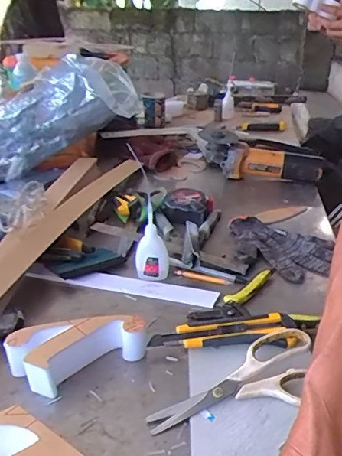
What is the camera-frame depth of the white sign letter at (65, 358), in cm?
47.8
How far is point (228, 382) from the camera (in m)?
0.433
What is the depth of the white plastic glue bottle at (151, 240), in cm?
61.1
